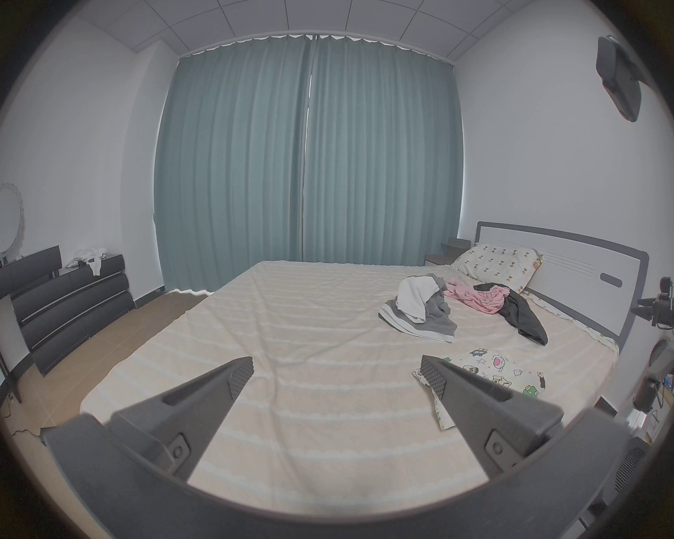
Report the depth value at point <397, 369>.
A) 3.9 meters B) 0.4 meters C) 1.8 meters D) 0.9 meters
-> B)
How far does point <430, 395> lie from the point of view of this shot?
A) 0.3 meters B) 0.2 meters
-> A)
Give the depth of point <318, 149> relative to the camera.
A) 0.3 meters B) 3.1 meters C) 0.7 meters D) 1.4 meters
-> D)
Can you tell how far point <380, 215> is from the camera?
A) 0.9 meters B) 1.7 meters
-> B)
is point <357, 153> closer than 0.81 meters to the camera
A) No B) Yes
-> A)
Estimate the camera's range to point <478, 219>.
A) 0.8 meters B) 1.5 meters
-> B)
